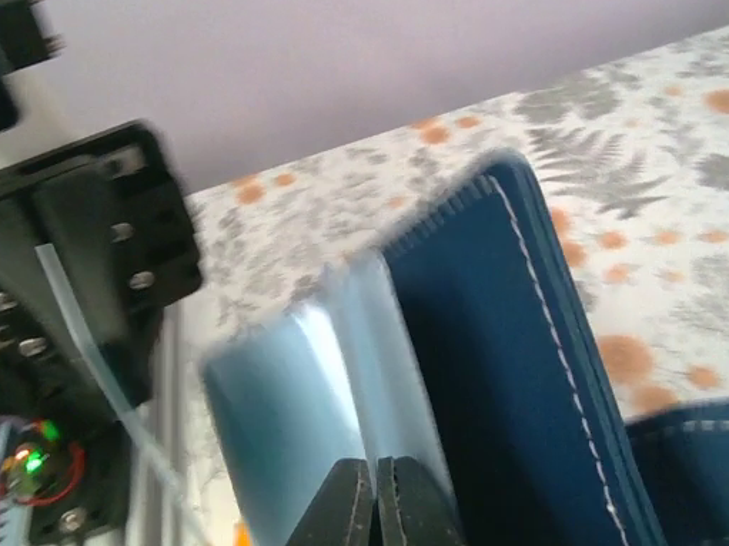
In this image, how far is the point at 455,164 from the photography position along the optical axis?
60.7 centimetres

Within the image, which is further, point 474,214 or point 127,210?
point 127,210

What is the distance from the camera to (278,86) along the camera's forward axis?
2.152 ft

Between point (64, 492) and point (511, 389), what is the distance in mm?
427

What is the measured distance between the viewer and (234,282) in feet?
1.845

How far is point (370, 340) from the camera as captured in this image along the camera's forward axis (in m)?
0.101

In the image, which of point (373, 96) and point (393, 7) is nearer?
point (393, 7)

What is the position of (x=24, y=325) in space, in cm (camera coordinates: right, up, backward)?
(-11.6, -1.8, -20.9)

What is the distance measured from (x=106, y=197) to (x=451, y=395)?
139mm

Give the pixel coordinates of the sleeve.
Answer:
(293, 409)

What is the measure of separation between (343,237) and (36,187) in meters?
0.383

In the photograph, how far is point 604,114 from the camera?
610mm

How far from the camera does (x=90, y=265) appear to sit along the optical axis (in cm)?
18.0

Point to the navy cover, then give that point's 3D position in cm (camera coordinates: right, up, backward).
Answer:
[507,381], at (2.3, -1.7, -9.7)

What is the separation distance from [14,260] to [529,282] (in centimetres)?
15.7

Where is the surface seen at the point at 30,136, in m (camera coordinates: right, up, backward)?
(-0.114, 0.047, -0.209)

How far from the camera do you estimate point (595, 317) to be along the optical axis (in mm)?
454

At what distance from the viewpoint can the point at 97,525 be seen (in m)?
0.414

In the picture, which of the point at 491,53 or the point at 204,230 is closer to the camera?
the point at 204,230
